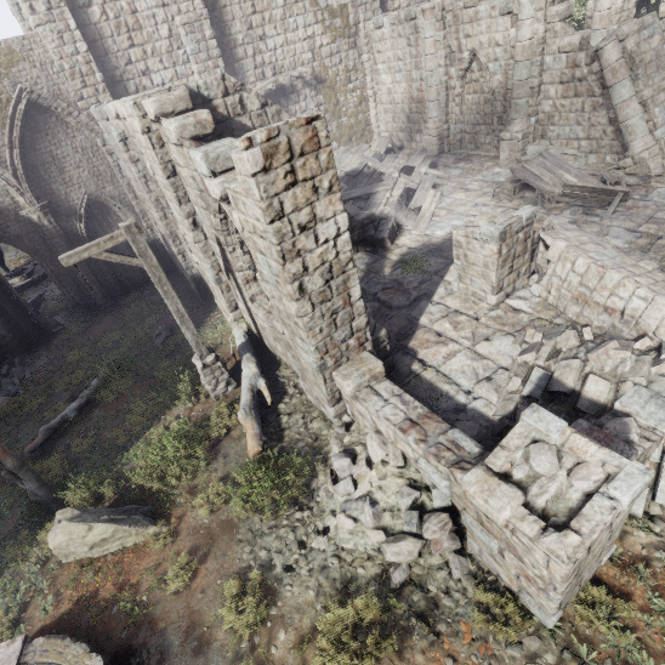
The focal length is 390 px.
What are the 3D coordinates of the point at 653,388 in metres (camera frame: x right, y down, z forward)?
(5.21, 0.93, 6.29)

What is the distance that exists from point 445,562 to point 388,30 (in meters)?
23.2

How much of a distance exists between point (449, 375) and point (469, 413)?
1.09 m

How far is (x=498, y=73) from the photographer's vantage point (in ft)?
54.3

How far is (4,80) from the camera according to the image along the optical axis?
46.2 ft

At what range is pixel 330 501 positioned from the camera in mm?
6797

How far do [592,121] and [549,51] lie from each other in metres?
3.04

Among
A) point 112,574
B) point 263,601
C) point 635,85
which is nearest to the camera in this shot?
point 263,601

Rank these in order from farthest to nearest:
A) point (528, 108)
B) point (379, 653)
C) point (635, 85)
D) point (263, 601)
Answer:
point (528, 108) → point (635, 85) → point (263, 601) → point (379, 653)

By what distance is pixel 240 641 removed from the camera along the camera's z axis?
217 inches

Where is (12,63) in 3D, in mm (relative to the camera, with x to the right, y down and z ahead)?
(-11347, -9511, 14081)

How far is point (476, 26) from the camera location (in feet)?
53.6

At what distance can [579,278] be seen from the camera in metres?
8.40

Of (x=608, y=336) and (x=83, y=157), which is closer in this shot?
(x=608, y=336)

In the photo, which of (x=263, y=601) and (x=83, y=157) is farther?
(x=83, y=157)

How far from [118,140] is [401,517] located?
13.5m

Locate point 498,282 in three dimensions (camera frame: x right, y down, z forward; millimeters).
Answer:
(3998, -1193, 9432)

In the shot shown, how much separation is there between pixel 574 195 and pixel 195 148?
39.8 feet

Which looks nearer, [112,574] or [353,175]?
[112,574]

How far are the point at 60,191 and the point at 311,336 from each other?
15.6 meters

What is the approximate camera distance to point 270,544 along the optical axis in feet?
21.6

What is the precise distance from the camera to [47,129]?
50.6ft

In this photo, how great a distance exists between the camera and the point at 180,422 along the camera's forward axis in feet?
29.5
